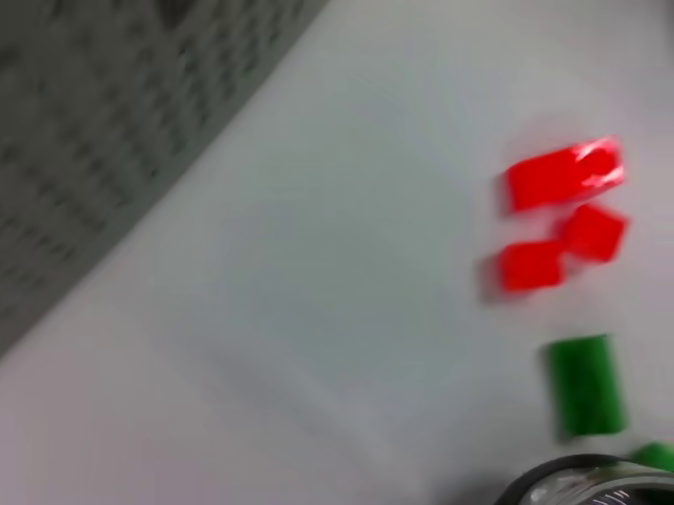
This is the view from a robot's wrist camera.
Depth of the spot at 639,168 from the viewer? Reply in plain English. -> The camera is separated from the spot at 639,168 by 0.235 m.
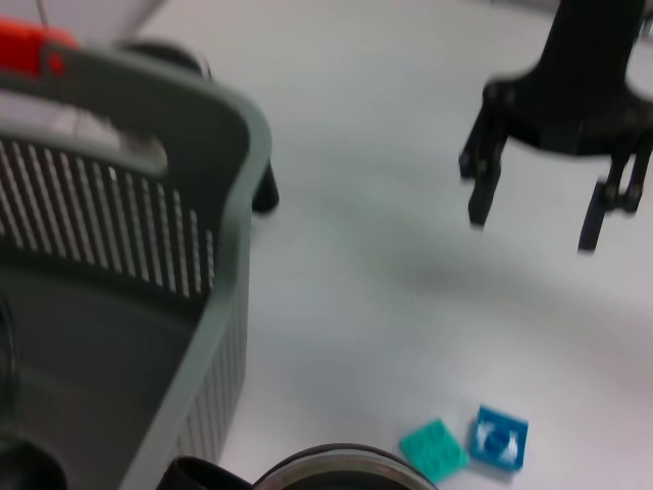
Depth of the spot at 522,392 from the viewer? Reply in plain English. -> The camera is separated from the spot at 522,392 by 0.428 m.
